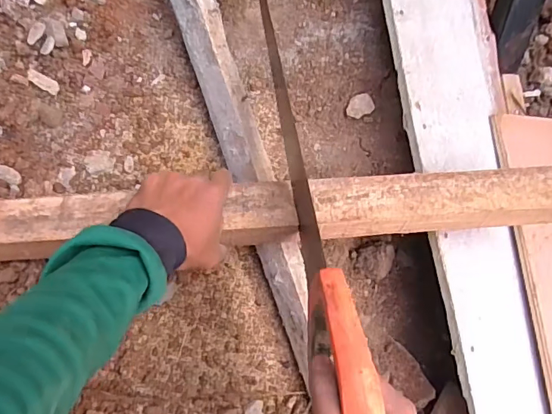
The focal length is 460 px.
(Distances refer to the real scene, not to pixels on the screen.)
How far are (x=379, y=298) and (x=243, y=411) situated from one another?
0.799ft

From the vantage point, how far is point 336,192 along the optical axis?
0.49 meters

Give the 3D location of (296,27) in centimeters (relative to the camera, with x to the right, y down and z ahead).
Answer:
(2.6, -23.7, 61.4)

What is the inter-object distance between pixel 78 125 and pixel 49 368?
0.34m

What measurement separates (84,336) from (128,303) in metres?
0.05

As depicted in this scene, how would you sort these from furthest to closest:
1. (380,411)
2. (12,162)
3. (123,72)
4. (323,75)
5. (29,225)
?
(323,75) → (123,72) → (12,162) → (29,225) → (380,411)

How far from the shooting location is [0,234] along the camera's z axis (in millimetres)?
427

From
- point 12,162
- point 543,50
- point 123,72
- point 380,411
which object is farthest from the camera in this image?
point 543,50

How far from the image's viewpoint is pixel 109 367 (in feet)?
1.57

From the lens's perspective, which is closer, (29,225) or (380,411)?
(380,411)

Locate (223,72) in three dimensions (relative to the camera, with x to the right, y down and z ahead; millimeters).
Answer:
(-59, -151, 518)

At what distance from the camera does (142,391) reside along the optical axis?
0.48 meters

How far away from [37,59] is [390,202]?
1.390ft

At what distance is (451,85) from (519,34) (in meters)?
0.24

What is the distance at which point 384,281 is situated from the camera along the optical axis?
654mm

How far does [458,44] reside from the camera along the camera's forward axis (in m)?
0.65

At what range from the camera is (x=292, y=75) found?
60.4 centimetres

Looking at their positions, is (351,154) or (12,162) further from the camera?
(351,154)

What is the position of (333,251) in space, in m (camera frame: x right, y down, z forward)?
(0.072, 0.056, 0.595)

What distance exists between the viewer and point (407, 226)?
0.50m

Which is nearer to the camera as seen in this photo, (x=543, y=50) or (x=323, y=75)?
(x=323, y=75)

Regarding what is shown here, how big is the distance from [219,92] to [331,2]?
22.1 centimetres

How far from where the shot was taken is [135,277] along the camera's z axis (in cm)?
35.0
